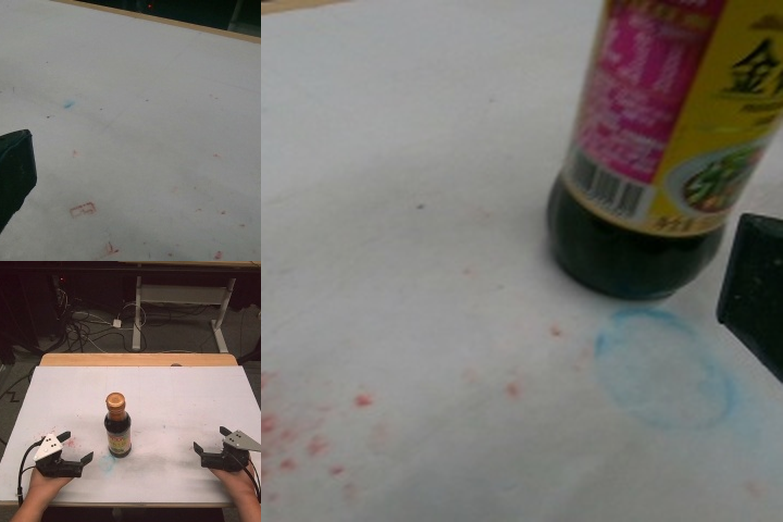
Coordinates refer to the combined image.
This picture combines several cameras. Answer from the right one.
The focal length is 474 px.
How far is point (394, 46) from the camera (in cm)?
35.1
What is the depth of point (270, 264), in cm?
17.8
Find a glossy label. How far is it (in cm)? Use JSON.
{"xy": [701, 99], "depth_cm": 12.5}
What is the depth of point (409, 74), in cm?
31.3
